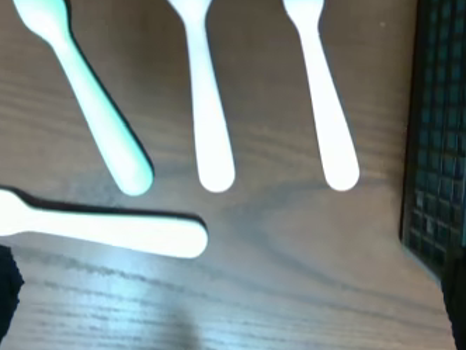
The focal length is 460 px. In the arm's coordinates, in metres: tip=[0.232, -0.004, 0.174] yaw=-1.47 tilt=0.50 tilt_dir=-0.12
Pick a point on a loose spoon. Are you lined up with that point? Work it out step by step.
Loose spoon: pixel (198, 59)
Going straight down, the gripper lands at: (187, 173)
Error right in the picture ≈ 0.006 m
Error up in the picture ≈ 0.070 m
Picture right, in the arm's axes = (cos(yaw), sin(yaw)) = (cos(-1.47), sin(-1.47)) = (0.101, -0.995)
Picture up, in the arm's axes = (-sin(yaw), cos(yaw)) = (0.995, 0.101)
Move = error right × picture right + error up × picture up = 0.006 × (0.101, -0.995) + 0.070 × (0.995, 0.101) = (0.070, 0.001) m
New position = tip + move = (0.232, -0.004) + (0.070, 0.001) = (0.302, -0.003) m
Length of the move = √(0.070² + 0.001²) = 0.070 m
Lined up (within 0.02 m)? 0.070 ≥ 0.02, so no
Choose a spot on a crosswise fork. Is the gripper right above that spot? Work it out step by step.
Crosswise fork: pixel (61, 224)
Going straight down, the gripper lands at: (187, 173)
Error right in the picture ≈ -0.073 m
Error up in the picture ≈ -0.030 m
Picture right, in the arm's axes = (cos(yaw), sin(yaw)) = (cos(-1.47), sin(-1.47)) = (0.101, -0.995)
Picture up, in the arm's axes = (-sin(yaw), cos(yaw)) = (0.995, 0.101)
Move = error right × picture right + error up × picture up = -0.073 × (0.101, -0.995) + (-0.030) × (0.995, 0.101) = (-0.037, 0.070) m
New position = tip + move = (0.232, -0.004) + (-0.037, 0.070) = (0.195, 0.066) m
Length of the move = √((-0.037)² + 0.070²) = 0.079 m
Lined up (within 0.02 m)? 0.079 ≥ 0.02, so no
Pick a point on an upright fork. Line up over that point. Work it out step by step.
Upright fork: pixel (317, 66)
Going straight down, the gripper lands at: (187, 173)
Error right in the picture ≈ 0.081 m
Error up in the picture ≈ 0.067 m
Picture right, in the arm's axes = (cos(yaw), sin(yaw)) = (cos(-1.47), sin(-1.47)) = (0.101, -0.995)
Picture up, in the arm's axes = (-sin(yaw), cos(yaw)) = (0.995, 0.101)
Move = error right × picture right + error up × picture up = 0.081 × (0.101, -0.995) + 0.067 × (0.995, 0.101) = (0.075, -0.074) m
New position = tip + move = (0.232, -0.004) + (0.075, -0.074) = (0.307, -0.078) m
Length of the move = √(0.075² + (-0.074)²) = 0.105 m
Lined up already (within 0.02 m)? 0.105 ≥ 0.02, so no
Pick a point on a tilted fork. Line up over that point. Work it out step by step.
Tilted fork: pixel (77, 73)
Going straight down, the gripper lands at: (187, 173)
Error right in the picture ≈ -0.065 m
Error up in the picture ≈ 0.059 m
Picture right, in the arm's axes = (cos(yaw), sin(yaw)) = (cos(-1.47), sin(-1.47)) = (0.101, -0.995)
Picture up, in the arm's axes = (-sin(yaw), cos(yaw)) = (0.995, 0.101)
Move = error right × picture right + error up × picture up = -0.065 × (0.101, -0.995) + 0.059 × (0.995, 0.101) = (0.052, 0.071) m
New position = tip + move = (0.232, -0.004) + (0.052, 0.071) = (0.284, 0.067) m
Length of the move = √(0.052² + 0.071²) = 0.088 m
Lined up already (within 0.02 m)? 0.088 ≥ 0.02, so no
